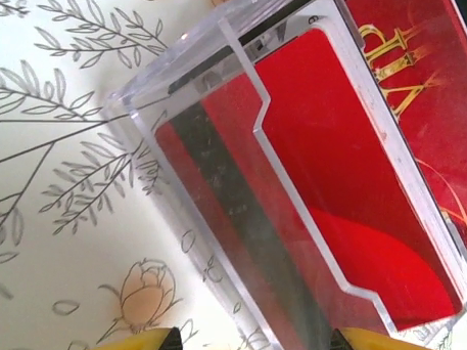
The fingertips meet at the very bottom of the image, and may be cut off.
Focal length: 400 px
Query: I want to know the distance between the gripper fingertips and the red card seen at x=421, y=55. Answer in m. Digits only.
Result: 0.091
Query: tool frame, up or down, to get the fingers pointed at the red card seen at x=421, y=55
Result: up
